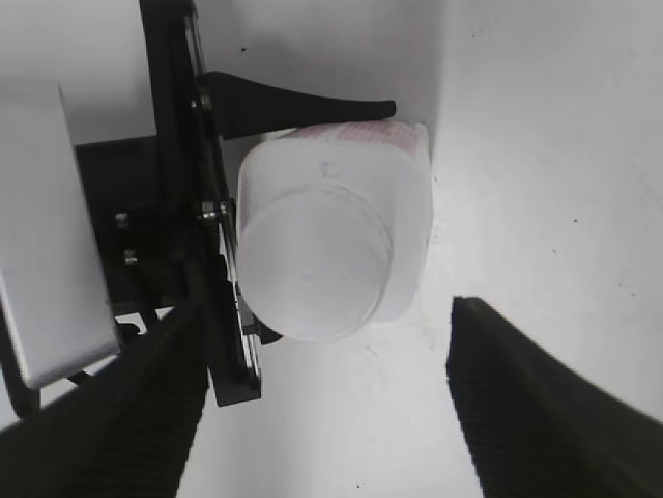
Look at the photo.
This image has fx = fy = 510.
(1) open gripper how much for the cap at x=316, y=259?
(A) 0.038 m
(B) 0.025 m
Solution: A
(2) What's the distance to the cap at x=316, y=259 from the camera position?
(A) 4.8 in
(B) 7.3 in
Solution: A
